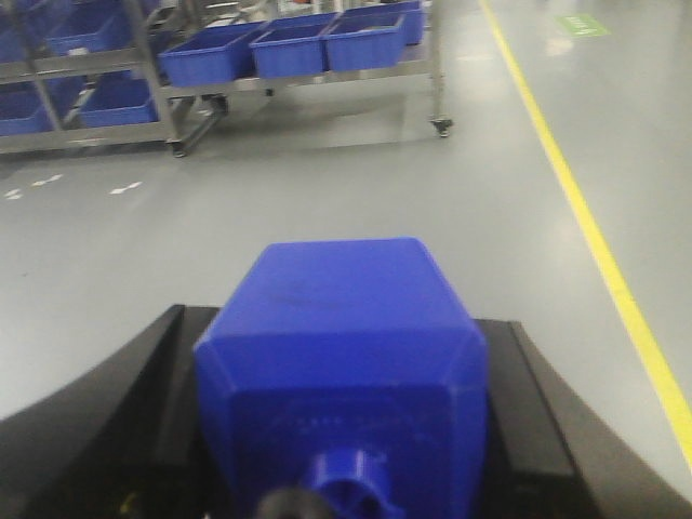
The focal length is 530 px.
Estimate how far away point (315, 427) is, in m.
0.077
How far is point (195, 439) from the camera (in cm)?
8.4
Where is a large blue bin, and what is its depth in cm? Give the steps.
Pixel: (342, 383)
Edges: (198, 378), (486, 378)
Apparent size = 486 - 198 = 288 px
True size ≈ 4.4 cm
Distance from the camera = focal length · true size / apparent size = 530 · 4.4 / 288 = 8.1 cm
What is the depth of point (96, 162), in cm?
295.7
